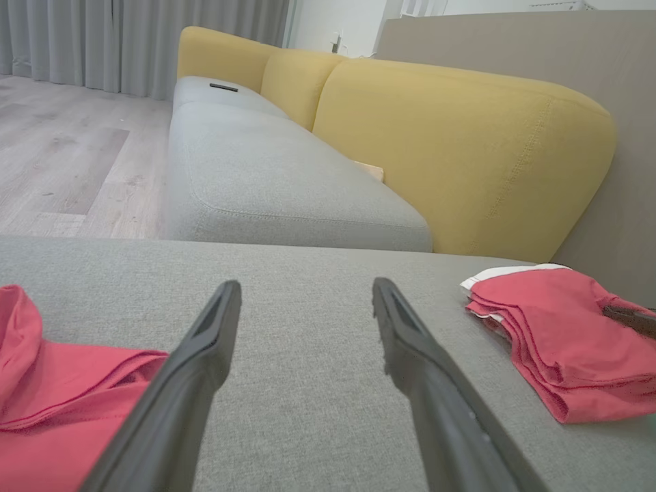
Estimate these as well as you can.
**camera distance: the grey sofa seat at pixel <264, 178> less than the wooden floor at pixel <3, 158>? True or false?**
true

